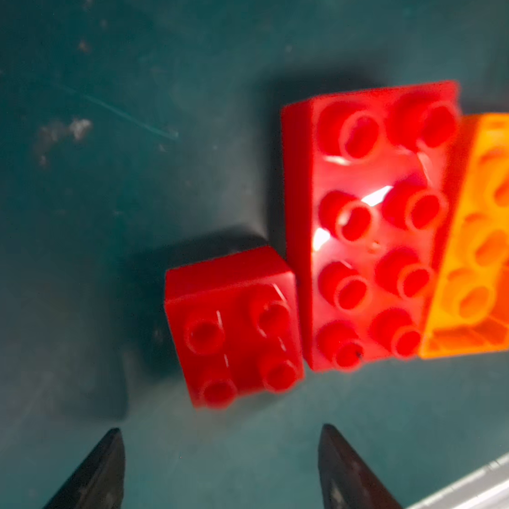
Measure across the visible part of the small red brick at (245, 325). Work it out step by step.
Actual size ≈ 3.1 cm
Opposite edges: (174, 344), (297, 313)
Size in pixels = sqrt((297 - 174)^2 + (344 - 313)^2) = 127 px
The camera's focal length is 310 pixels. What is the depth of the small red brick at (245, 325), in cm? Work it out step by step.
Depth = focal length * actual size / size in pixels = 310 * 3.1 / 127 = 7.6 cm
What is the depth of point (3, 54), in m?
0.067
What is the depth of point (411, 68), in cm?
7.9
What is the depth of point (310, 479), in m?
0.132
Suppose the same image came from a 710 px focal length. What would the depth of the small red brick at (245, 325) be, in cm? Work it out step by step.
Depth = focal length * actual size / size in pixels = 710 * 3.1 / 127 = 17.3 cm
